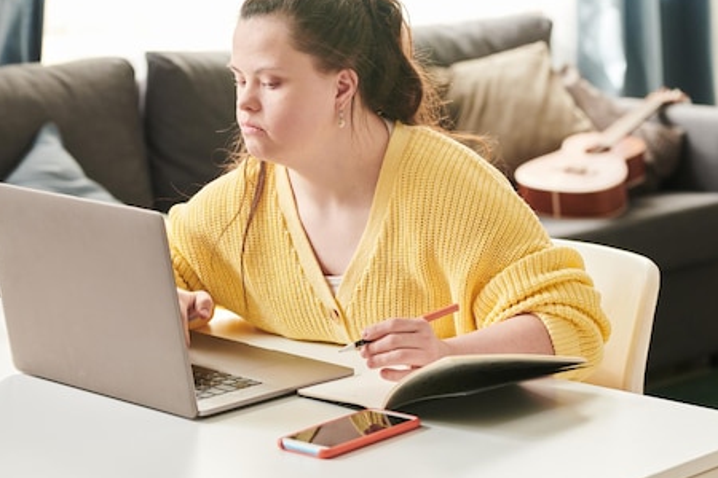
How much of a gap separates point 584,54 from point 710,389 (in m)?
1.45

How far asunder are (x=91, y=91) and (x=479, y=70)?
1.10 meters

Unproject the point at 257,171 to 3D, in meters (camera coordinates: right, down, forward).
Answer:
(-0.13, -0.09, 2.04)

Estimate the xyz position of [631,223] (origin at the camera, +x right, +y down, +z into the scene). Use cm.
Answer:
(65, -4, 377)

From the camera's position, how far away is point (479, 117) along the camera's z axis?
4.09m

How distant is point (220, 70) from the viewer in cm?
378

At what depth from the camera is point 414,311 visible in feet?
6.40

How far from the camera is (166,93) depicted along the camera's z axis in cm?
372

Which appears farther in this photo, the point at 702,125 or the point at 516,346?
the point at 702,125

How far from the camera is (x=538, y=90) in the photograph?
4165mm

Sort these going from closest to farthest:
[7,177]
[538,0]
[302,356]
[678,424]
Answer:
[678,424] < [302,356] < [7,177] < [538,0]

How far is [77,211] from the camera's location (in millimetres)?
1643

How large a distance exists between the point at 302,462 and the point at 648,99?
302cm

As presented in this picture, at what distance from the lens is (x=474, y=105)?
410 centimetres

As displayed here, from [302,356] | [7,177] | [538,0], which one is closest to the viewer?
[302,356]

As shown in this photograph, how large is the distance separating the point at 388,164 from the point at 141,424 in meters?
0.50

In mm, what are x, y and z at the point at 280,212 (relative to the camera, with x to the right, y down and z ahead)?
(-101, -34, 2011)

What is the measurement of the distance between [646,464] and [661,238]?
244cm

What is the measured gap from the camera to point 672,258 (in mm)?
3853

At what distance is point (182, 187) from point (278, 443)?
222 cm

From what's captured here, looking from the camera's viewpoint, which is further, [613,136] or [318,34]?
[613,136]

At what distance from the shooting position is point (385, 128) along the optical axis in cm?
198

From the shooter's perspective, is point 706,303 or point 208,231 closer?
point 208,231
